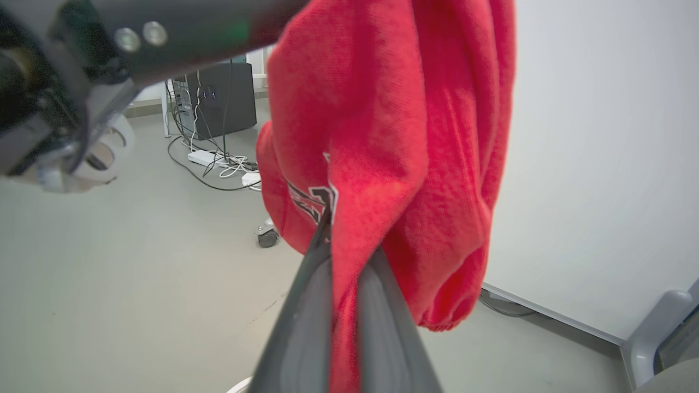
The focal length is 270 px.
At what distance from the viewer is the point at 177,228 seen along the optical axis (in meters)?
0.933

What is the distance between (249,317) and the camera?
643mm

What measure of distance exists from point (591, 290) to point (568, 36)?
506 mm

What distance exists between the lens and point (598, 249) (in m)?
0.513

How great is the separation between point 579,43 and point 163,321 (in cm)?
100.8

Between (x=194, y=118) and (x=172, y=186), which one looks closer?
(x=172, y=186)

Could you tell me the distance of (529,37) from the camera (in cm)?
45.4

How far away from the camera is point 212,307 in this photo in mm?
665

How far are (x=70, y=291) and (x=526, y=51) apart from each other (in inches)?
46.85

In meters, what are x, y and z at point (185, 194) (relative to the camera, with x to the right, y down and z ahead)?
(-0.694, -0.007, 1.146)

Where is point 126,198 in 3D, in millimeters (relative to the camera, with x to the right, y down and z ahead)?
(-917, 14, 1093)

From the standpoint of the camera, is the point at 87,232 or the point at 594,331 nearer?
the point at 594,331

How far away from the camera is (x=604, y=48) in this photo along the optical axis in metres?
0.403

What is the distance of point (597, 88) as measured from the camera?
42.8 cm

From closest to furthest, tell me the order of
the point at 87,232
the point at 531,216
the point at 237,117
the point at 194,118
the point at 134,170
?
1. the point at 531,216
2. the point at 87,232
3. the point at 134,170
4. the point at 194,118
5. the point at 237,117

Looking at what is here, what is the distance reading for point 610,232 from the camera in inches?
19.30

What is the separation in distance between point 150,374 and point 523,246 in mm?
829

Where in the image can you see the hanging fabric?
(382,136)
